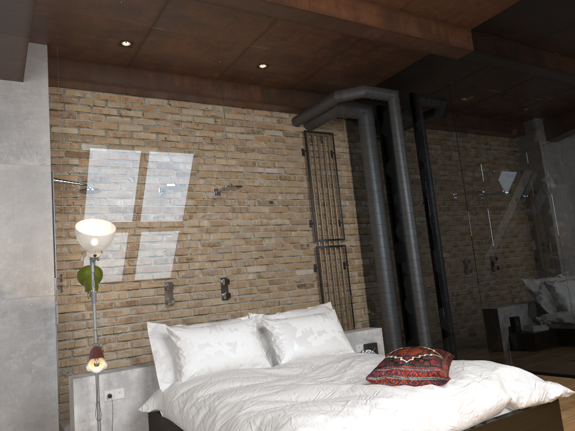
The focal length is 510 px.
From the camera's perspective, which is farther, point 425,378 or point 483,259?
point 483,259

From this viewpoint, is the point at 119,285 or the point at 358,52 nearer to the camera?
the point at 119,285

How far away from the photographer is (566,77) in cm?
428

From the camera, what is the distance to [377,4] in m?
4.51

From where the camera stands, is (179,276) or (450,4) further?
(450,4)

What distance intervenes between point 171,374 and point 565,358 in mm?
3278

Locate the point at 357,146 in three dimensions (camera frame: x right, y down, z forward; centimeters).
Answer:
(92, -90, 667)

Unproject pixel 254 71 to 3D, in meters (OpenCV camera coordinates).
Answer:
(-0.33, -1.41, 4.97)

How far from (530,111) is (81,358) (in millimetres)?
4296

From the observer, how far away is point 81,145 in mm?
4005

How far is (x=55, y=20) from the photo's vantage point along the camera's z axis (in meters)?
4.23

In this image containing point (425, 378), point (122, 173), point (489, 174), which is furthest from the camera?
point (489, 174)

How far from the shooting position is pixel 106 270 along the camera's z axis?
394 cm

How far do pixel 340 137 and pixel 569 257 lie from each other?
8.02 ft

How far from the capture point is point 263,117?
4931 mm

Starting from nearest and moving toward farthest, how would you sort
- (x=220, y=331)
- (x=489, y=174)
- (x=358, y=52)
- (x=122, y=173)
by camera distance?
(x=220, y=331)
(x=122, y=173)
(x=489, y=174)
(x=358, y=52)

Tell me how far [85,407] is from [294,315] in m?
1.74

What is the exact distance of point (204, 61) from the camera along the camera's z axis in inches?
185

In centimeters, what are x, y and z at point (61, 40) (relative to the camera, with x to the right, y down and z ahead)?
(-181, -140, 406)

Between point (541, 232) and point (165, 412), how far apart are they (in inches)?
136

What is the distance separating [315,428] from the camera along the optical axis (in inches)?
85.9

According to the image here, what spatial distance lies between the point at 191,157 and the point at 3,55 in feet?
5.50

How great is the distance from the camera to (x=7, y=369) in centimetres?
404
